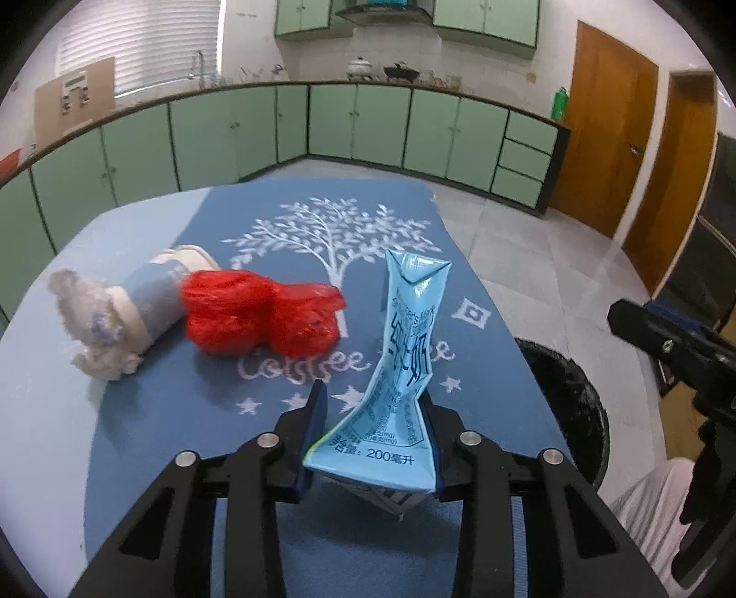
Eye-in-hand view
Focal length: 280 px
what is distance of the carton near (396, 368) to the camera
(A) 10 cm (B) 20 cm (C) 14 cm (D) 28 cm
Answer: A
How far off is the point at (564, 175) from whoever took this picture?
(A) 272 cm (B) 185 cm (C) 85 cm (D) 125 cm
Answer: B
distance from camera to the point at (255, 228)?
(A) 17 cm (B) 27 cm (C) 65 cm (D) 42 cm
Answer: B
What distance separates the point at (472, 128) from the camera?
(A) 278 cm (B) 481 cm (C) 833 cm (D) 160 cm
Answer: D
